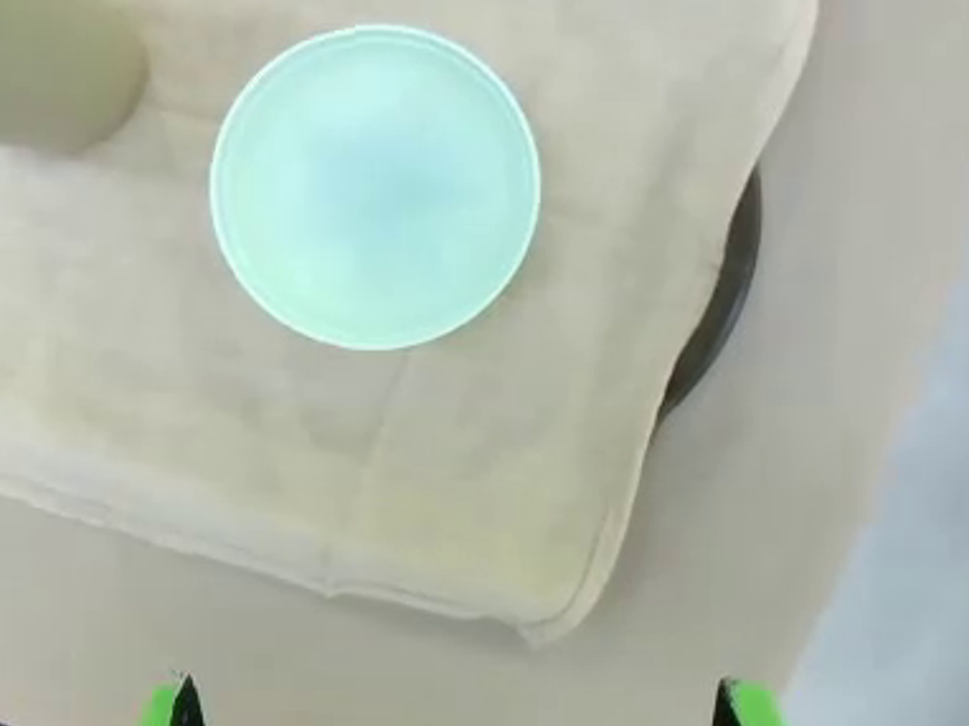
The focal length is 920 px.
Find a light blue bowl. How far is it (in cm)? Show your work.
Position in the image: (376, 156)
Edges: (211, 187), (539, 187)
Size in pixels = 539 - 211 = 328 px
Actual size ~ 11.4 cm
Depth = focal length * actual size / size in pixels = 920 * 11.4 / 328 = 32.0 cm
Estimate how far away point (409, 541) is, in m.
0.37
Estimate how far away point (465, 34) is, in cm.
34.0
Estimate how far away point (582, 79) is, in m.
0.34
